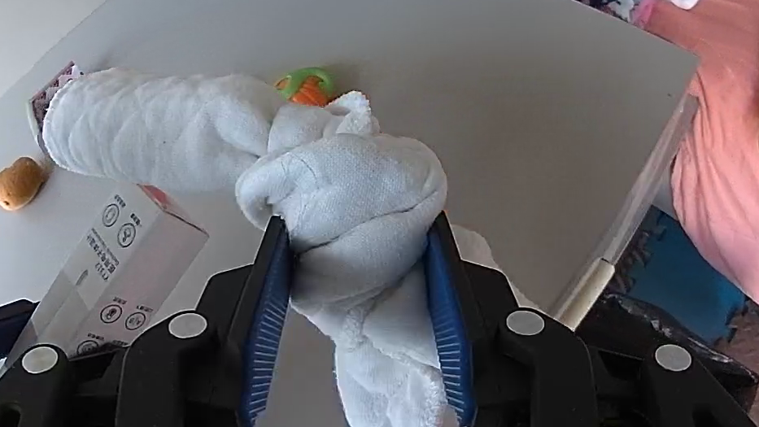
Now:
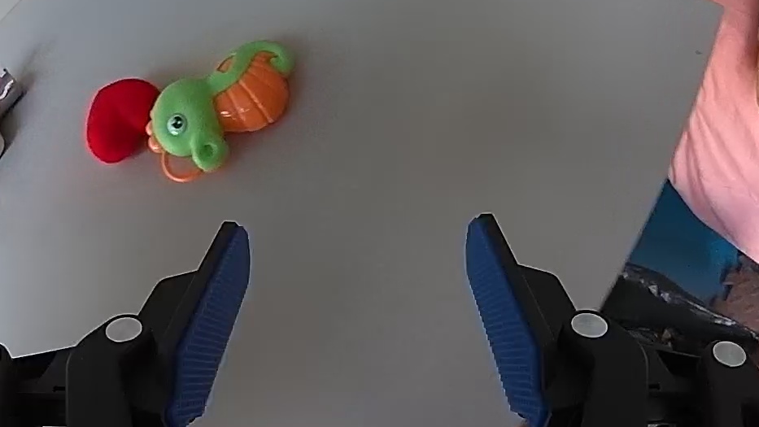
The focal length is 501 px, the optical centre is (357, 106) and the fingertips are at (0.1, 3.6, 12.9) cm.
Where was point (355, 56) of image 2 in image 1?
[387, 87]
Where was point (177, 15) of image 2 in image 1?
[237, 41]
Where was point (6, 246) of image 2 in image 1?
[75, 222]
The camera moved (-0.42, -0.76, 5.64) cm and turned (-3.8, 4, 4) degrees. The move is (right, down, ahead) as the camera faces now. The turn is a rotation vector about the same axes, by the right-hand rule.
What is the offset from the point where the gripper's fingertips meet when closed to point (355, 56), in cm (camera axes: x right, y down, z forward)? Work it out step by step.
Match in image 1: (387, 87)
Lens distortion: small
Corrected for the turn = (387, 87) rotated by (3.8, -4, -4) degrees = (349, 53)
Disparity in x = 349 − 355 = -6 px, too small to triangulate
Depth by eye ≈ 24.3 cm
Right of the camera = (x − centre x) × depth ÷ focal length = (355 − 357) × 24.3 ÷ 501 = -0.1 cm
Down from the camera = (y − centre y) × depth ÷ focal length = (56 − 106) × 24.3 ÷ 501 = -2.4 cm
From the fingertips = (right, down, depth) − fingertips = (-0.1, -2.4, 24.3) − (0.1, 3.6, 12.9) = (-0.2, -6.0, 11.4) cm
Between the fingers? no
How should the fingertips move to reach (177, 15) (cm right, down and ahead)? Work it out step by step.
Match in image 1: (237, 41)
Lens distortion: too large to triangulate
Depth by eye ≈ 29.8 cm
Right of the camera ≈ -11.3 cm
Down from the camera ≈ -5.7 cm
From the fingertips = (right, down, depth) − fingertips = (-11.3, -5.7, 29.8) − (0.1, 3.6, 12.9) = (-11.4, -9.3, 16.9) cm
Between the fingers? no
